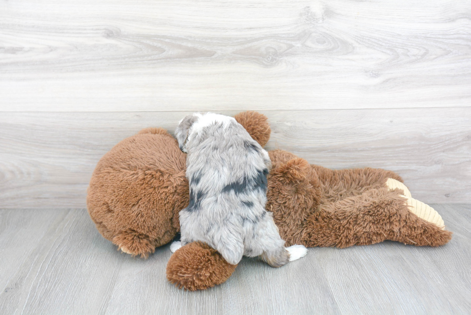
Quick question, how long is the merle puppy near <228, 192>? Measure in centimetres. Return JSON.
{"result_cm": 28}
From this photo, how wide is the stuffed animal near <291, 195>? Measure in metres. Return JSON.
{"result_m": 0.31}
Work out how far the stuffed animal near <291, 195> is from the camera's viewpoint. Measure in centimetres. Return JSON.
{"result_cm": 75}
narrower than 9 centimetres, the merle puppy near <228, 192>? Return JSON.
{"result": false}
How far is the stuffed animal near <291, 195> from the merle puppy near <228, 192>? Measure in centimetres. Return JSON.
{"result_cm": 13}
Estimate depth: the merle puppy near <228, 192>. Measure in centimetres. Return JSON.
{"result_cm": 69}
